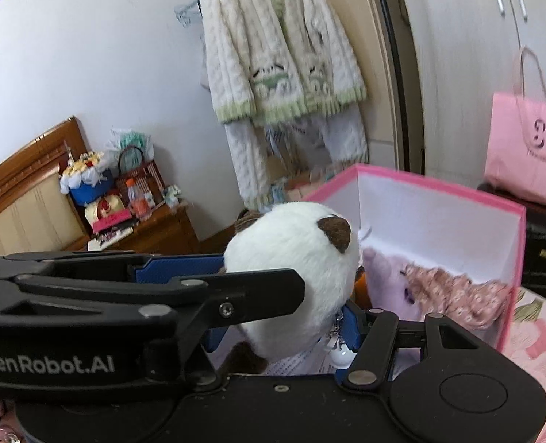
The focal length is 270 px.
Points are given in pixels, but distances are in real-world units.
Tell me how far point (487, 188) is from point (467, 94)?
29.4 cm

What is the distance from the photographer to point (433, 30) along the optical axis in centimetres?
56.4

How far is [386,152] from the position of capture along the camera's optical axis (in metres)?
1.074

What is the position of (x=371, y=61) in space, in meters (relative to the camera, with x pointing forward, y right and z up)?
(0.878, 0.377, 0.631)

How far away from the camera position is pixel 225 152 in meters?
1.465

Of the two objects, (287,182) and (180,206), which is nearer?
(180,206)

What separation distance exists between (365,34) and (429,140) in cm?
48.1

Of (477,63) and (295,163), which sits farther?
(295,163)

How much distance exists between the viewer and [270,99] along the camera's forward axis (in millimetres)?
813

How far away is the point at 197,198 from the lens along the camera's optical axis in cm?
146.2

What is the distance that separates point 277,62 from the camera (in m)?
0.762

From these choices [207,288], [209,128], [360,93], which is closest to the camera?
[207,288]

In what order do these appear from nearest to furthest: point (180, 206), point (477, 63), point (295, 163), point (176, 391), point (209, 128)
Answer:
point (176, 391) → point (477, 63) → point (180, 206) → point (209, 128) → point (295, 163)

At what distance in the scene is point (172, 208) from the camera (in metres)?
1.043

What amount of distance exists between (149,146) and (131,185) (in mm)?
277

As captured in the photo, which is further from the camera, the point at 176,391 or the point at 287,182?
the point at 287,182

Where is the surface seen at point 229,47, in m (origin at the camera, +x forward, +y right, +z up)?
(0.692, -0.133, 0.528)

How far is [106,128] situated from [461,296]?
1405mm

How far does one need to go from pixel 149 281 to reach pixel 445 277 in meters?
0.197

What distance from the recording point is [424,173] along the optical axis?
0.886 meters

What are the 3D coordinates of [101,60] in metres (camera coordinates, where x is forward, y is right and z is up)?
(0.926, -0.812, 0.778)

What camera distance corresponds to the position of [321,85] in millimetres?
879

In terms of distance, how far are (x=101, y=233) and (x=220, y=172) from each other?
29.10 inches
